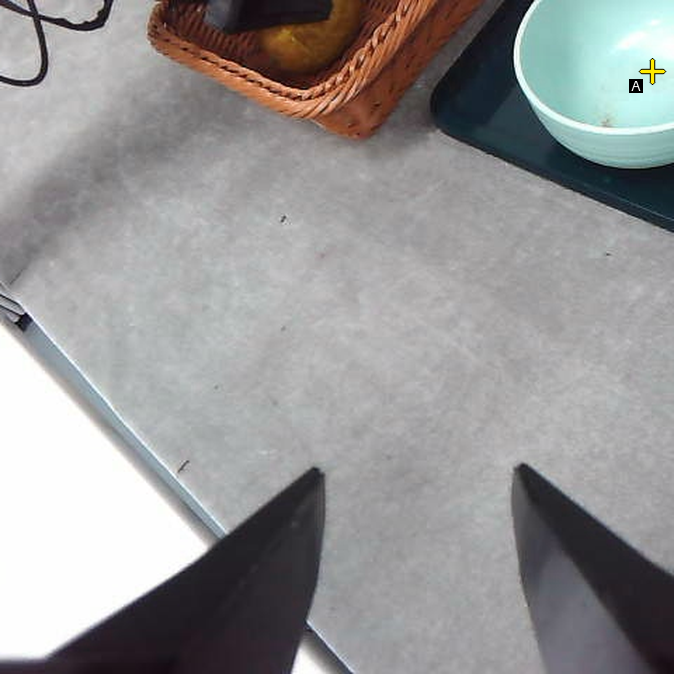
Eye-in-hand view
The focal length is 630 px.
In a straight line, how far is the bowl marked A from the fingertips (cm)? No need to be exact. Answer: around 31 centimeters
